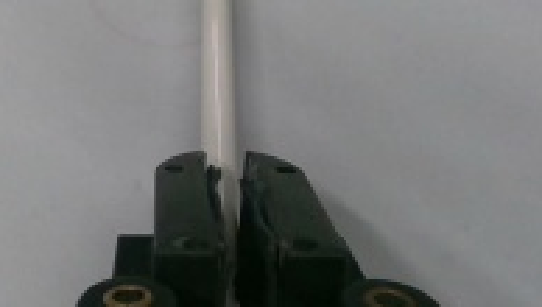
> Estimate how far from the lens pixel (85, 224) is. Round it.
Looks like 11 cm.
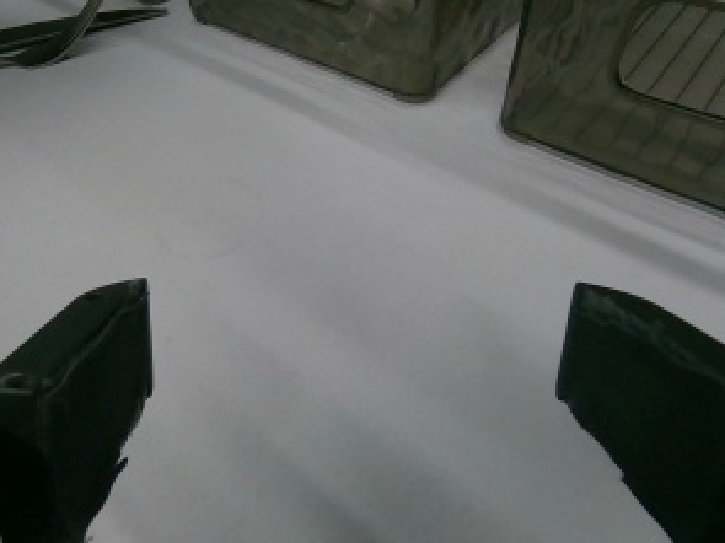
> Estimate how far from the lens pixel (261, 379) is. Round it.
Looks like 15 cm.
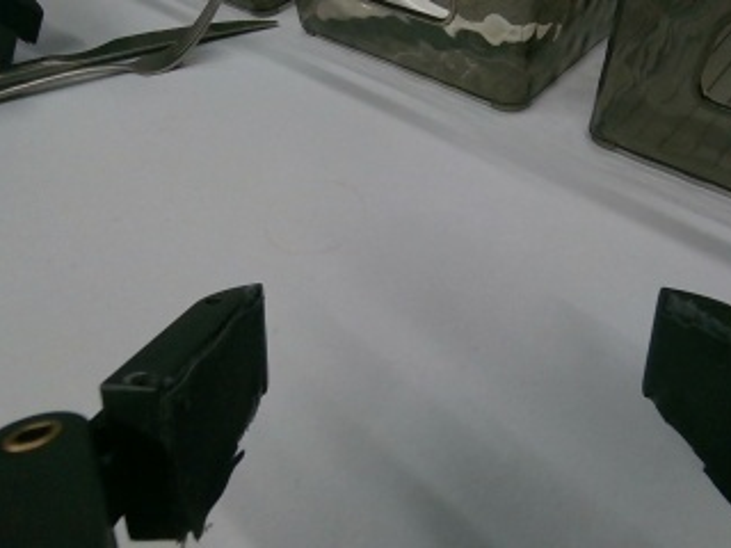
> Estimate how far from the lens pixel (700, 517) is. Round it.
Looks like 11 cm.
